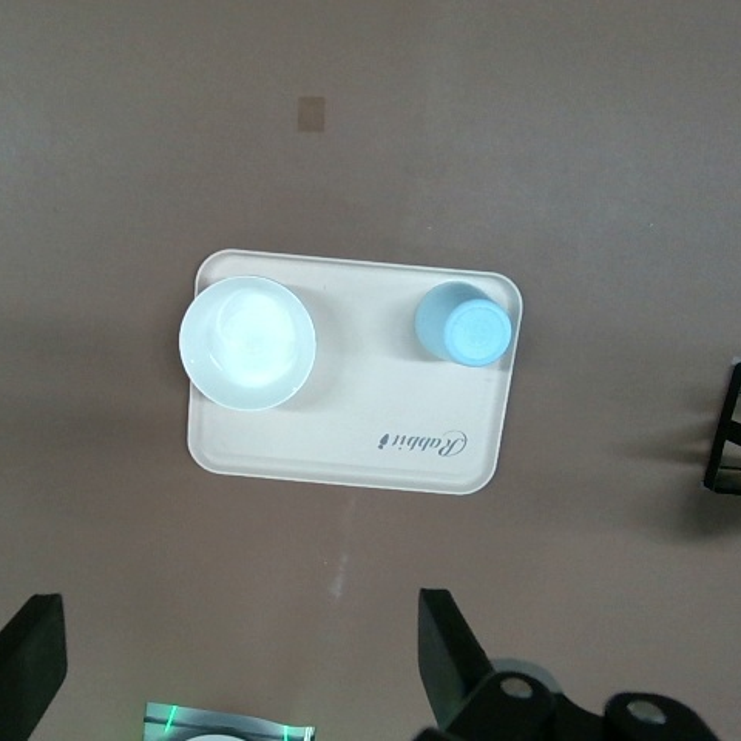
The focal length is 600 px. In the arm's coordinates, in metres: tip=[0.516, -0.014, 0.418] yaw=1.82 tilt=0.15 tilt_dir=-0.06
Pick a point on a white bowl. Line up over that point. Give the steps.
White bowl: at (249, 332)
Going straight down, the gripper lands at: (290, 345)
Offset right in the image ≈ -0.038 m
Offset up in the image ≈ 0.012 m
Image right, in the arm's axes = (cos(yaw), sin(yaw)) = (cos(1.82), sin(1.82)) = (-0.247, 0.969)
Image up, in the arm's axes = (-sin(yaw), cos(yaw)) = (-0.969, -0.247)
Move = offset right * image right + offset up * image up = -0.038 * (-0.247, 0.969) + 0.012 * (-0.969, -0.247) = (-0.002, -0.040) m
Goal = tip + move = (0.516, -0.014) + (-0.002, -0.040) = (0.514, -0.054) m
Length of the move = sqrt((-0.002)^2 + (-0.040)^2) = 0.040 m
Lined up to begin with (within 0.02 m)? 0.040 >= 0.02, so no
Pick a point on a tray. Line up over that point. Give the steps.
Tray: at (386, 416)
Going straight down, the gripper lands at: (290, 345)
Offset right in the image ≈ 0.092 m
Offset up in the image ≈ -0.076 m
Image right, in the arm's axes = (cos(yaw), sin(yaw)) = (cos(1.82), sin(1.82)) = (-0.247, 0.969)
Image up, in the arm's axes = (-sin(yaw), cos(yaw)) = (-0.969, -0.247)
Move = offset right * image right + offset up * image up = 0.092 * (-0.247, 0.969) + (-0.076) * (-0.969, -0.247) = (0.051, 0.108) m
Goal = tip + move = (0.516, -0.014) + (0.051, 0.108) = (0.567, 0.094) m
Length of the move = sqrt(0.051^2 + 0.108^2) = 0.119 m
Lined up to begin with (within 0.02 m)? 0.119 >= 0.02, so no
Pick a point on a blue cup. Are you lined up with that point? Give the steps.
Blue cup: at (460, 324)
Going straight down, the gripper lands at: (290, 345)
Offset right in the image ≈ 0.135 m
Offset up in the image ≈ 0.029 m
Image right, in the arm's axes = (cos(yaw), sin(yaw)) = (cos(1.82), sin(1.82)) = (-0.247, 0.969)
Image up, in the arm's axes = (-sin(yaw), cos(yaw)) = (-0.969, -0.247)
Move = offset right * image right + offset up * image up = 0.135 * (-0.247, 0.969) + 0.029 * (-0.969, -0.247) = (-0.061, 0.124) m
Goal = tip + move = (0.516, -0.014) + (-0.061, 0.124) = (0.455, 0.110) m
Length of the move = sqrt((-0.061)^2 + 0.124^2) = 0.138 m
Lined up (within 0.02 m)? 0.138 >= 0.02, so no
